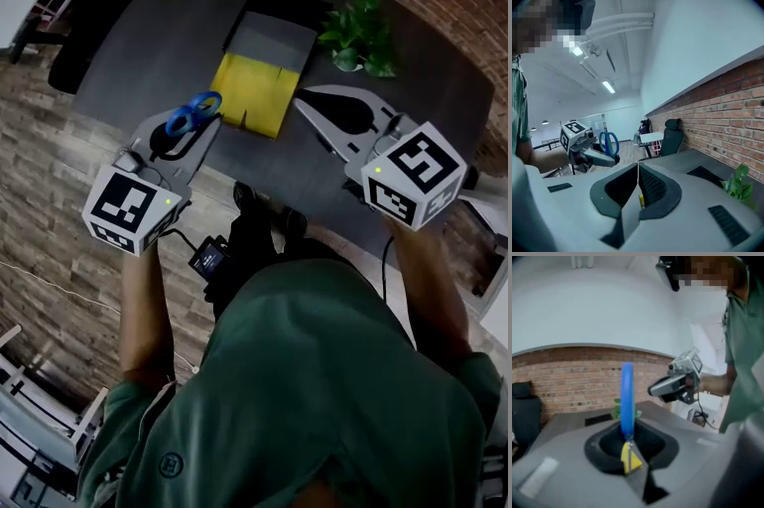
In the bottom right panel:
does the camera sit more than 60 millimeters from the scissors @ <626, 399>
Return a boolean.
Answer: true
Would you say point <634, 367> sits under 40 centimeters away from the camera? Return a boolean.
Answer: false
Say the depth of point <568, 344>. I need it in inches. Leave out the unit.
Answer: 16.6
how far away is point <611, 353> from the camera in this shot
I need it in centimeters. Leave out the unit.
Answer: 71.0
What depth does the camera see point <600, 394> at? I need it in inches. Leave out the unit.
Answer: 27.6
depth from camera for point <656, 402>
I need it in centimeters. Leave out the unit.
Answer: 114.3
